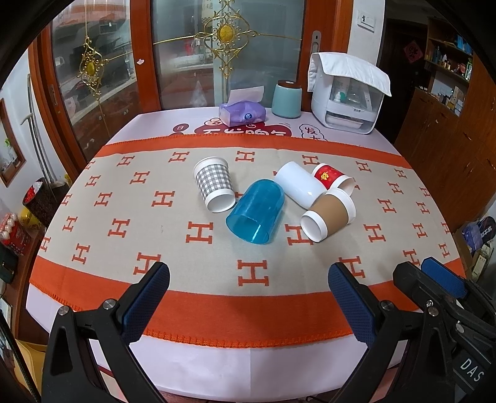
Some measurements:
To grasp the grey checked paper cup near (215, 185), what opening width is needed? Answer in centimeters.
5.8cm
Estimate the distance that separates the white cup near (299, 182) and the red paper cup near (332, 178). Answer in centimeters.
7.0cm
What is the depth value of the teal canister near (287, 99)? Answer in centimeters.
58.8cm
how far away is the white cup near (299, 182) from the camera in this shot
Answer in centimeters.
34.3cm
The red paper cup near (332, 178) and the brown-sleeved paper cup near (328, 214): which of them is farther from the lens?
the red paper cup
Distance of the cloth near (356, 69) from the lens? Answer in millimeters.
424mm
